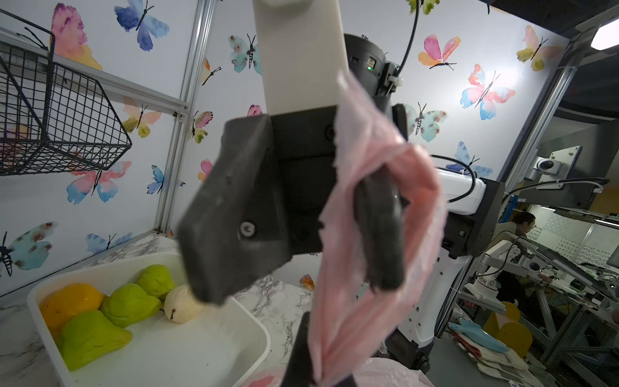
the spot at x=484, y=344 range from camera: 0.767 m
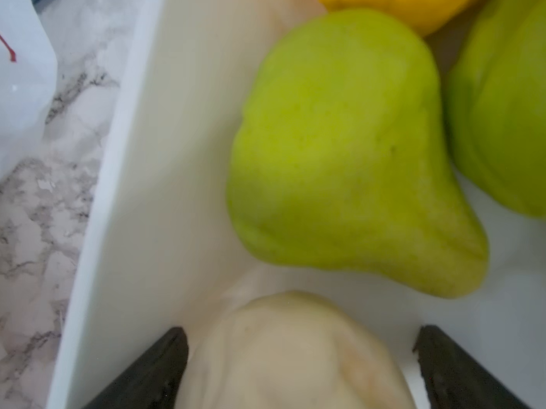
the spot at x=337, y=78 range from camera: 0.058 m
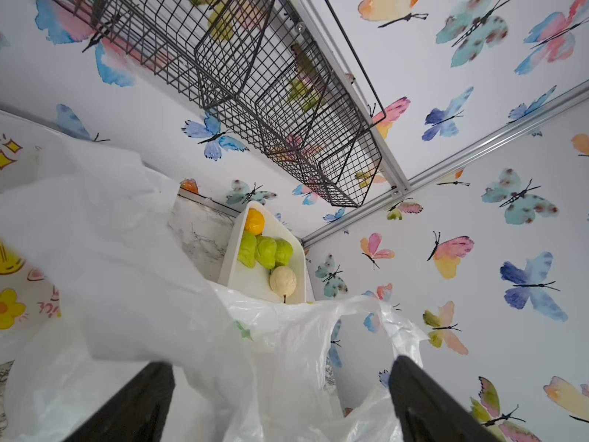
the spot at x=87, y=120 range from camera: 0.396 m
